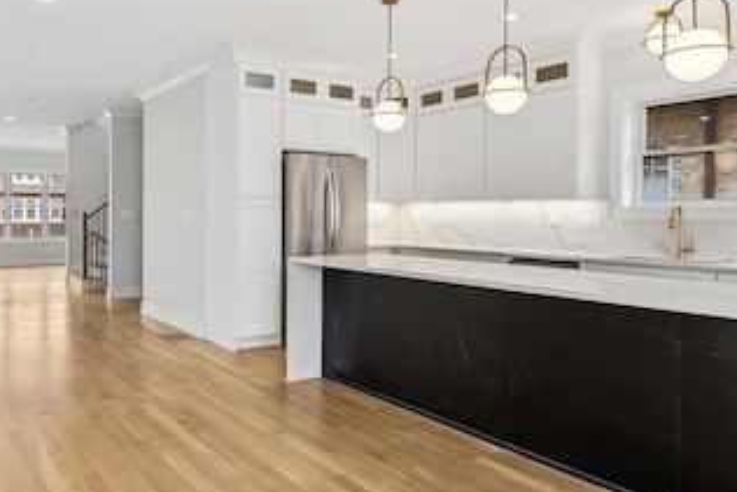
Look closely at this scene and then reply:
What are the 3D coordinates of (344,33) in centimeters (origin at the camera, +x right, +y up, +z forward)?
(-23, 178, 533)

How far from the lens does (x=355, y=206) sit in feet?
21.5

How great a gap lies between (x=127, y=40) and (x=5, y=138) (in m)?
8.50

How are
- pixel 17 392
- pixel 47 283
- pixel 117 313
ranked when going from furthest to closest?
pixel 47 283
pixel 117 313
pixel 17 392

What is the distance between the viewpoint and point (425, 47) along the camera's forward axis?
19.2 feet

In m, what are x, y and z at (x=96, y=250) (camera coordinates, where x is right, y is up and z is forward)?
(-4.74, -0.08, 10.68)

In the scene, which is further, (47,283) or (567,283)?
(47,283)

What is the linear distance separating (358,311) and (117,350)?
8.20 ft

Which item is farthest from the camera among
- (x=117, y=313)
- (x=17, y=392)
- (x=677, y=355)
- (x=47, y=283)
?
(x=47, y=283)

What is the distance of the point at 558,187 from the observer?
5.83m

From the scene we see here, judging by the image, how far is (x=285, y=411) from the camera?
4.11 meters

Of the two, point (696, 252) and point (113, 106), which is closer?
point (696, 252)

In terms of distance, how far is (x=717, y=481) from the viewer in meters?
2.85

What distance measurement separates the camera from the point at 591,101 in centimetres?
580

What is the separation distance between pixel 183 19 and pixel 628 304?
3.69 meters

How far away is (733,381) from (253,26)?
3951 mm

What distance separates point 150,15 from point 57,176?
448 inches

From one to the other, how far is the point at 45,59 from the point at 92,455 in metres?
4.27

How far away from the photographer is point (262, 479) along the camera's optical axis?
10.1ft

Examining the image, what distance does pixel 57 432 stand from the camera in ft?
11.6

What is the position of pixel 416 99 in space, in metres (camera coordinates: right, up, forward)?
(0.47, 1.61, 7.11)

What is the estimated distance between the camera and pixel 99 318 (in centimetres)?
738

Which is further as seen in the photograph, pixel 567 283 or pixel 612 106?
pixel 612 106
